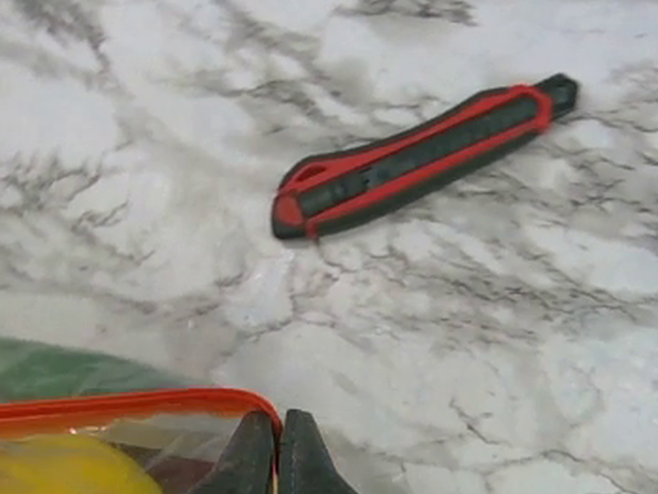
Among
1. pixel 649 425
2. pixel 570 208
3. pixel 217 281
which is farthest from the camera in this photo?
pixel 217 281

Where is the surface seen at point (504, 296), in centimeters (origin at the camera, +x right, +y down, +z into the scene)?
(8.6, 2.5, 36.3)

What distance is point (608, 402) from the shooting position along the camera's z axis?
345mm

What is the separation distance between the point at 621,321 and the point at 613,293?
0.014m

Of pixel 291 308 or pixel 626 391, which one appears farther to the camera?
pixel 291 308

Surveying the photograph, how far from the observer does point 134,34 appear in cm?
42.9

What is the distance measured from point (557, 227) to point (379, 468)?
0.146 metres

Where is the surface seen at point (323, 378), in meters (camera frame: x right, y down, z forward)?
(-0.003, 0.067, 0.372)

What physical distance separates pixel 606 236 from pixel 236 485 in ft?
0.988

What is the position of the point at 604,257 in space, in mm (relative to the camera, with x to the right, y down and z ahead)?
(132, 5, 358)

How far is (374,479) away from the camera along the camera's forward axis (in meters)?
0.357

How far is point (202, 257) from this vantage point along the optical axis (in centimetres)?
39.6

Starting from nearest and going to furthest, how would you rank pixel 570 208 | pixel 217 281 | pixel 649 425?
pixel 649 425, pixel 570 208, pixel 217 281

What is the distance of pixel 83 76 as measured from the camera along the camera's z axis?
0.430 metres

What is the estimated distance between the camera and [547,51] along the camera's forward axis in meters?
0.383

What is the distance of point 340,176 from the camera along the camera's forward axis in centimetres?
37.1

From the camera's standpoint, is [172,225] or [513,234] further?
[172,225]

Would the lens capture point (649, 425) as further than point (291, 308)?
No

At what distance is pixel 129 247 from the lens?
15.97 inches

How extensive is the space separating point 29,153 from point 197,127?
102 mm

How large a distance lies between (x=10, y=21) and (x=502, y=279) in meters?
0.321

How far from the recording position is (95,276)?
40.6 cm

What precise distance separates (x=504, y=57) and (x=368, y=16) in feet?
0.244
